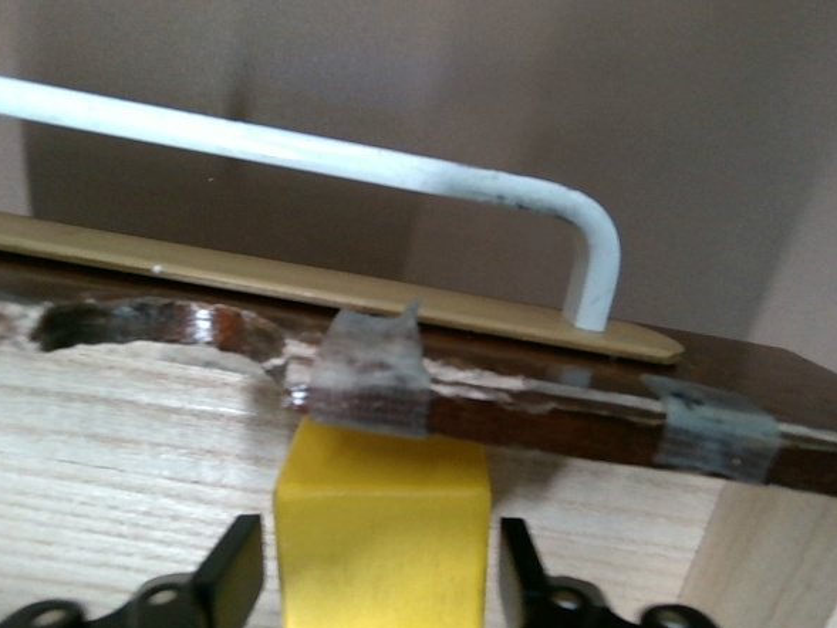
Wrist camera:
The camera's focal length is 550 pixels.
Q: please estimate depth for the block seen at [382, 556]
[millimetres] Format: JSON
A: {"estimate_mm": 126}
